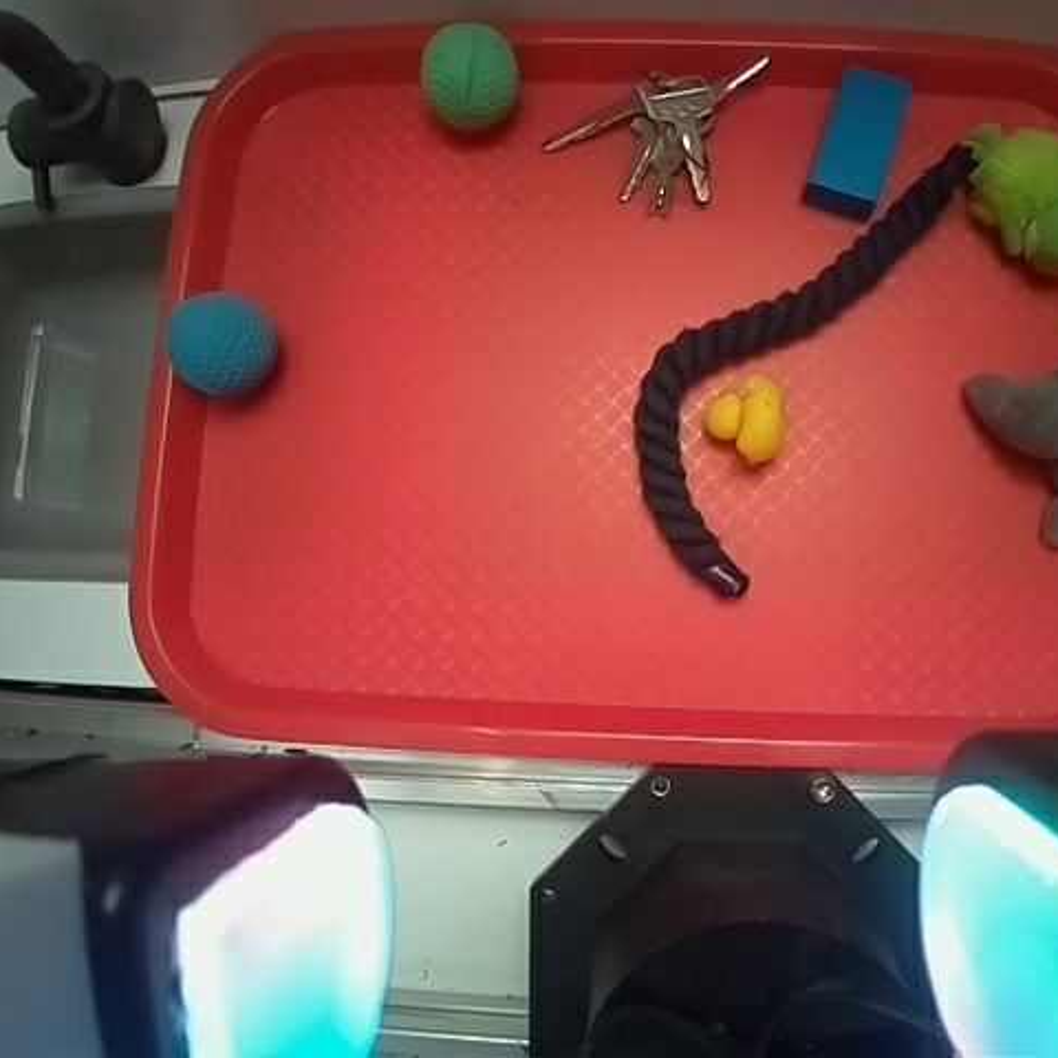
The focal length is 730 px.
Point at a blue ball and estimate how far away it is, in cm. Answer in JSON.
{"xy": [223, 342], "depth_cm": 28.6}
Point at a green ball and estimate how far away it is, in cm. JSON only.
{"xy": [470, 78], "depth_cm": 29.9}
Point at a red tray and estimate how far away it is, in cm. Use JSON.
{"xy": [620, 719], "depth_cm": 28.8}
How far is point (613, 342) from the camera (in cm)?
31.0
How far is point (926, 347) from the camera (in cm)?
30.7
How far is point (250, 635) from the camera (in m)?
0.302
